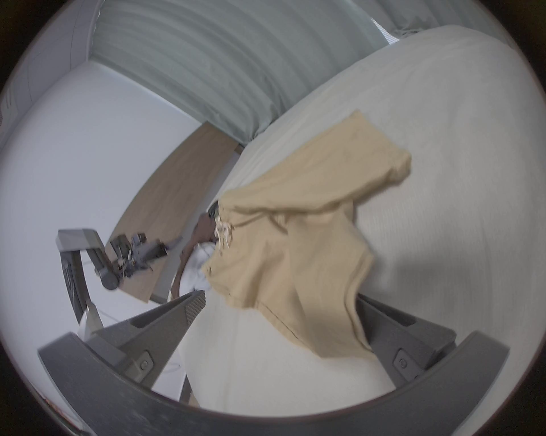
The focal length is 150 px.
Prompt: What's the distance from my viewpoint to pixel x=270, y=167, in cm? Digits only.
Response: 45.6

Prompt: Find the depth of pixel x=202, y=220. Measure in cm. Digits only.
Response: 58.4

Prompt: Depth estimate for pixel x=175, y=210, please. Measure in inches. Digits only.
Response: 34.8

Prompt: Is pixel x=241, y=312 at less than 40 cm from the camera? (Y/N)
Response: Y

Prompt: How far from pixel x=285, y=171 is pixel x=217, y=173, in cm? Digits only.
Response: 97.2

